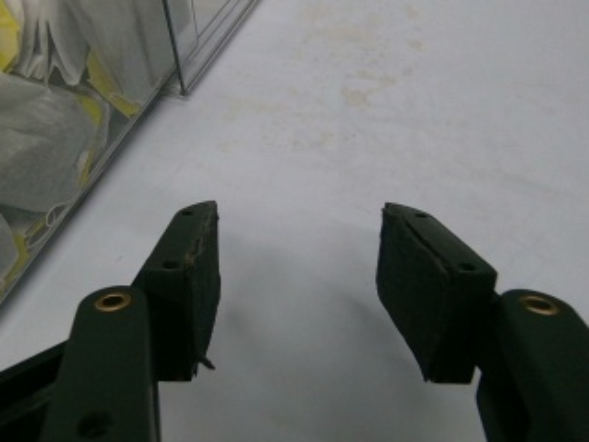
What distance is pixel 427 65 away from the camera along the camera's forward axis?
7.23 inches

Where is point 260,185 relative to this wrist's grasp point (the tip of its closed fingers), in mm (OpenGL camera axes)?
(-13, 19, -29)

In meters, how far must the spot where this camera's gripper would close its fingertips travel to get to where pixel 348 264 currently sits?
0.022

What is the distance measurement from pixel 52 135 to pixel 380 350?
11.2 cm

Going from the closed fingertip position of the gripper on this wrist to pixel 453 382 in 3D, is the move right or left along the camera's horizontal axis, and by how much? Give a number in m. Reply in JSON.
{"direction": "right", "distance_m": 0.029}

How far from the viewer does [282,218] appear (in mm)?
135

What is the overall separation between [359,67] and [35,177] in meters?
0.138

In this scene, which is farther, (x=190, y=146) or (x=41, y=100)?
(x=190, y=146)

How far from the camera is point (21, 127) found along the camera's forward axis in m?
0.103

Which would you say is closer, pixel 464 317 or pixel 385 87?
pixel 464 317

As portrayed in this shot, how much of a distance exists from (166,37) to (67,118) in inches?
2.18

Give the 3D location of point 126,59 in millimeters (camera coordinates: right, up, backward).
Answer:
(-58, 55, -133)

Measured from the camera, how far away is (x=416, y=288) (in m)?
0.082

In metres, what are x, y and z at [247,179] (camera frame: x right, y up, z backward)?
(-0.017, 0.015, -0.143)

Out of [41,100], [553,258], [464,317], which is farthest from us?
[553,258]

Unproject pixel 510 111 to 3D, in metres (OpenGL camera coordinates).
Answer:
(0.087, 0.045, -0.168)

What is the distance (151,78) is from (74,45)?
0.039 metres

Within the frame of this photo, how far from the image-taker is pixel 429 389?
10.7cm

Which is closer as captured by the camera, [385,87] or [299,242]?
[299,242]

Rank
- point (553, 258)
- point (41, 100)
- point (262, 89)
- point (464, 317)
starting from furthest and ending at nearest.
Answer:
point (262, 89)
point (553, 258)
point (41, 100)
point (464, 317)

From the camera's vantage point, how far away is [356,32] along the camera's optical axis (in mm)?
197

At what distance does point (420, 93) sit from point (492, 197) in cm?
5.7

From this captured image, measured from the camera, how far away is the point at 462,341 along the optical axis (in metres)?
0.074

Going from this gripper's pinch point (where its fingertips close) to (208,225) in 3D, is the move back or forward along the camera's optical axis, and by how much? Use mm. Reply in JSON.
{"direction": "back", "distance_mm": 25}

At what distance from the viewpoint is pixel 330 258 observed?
0.127m

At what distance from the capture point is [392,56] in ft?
0.611

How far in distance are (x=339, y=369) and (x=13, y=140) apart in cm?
10.7
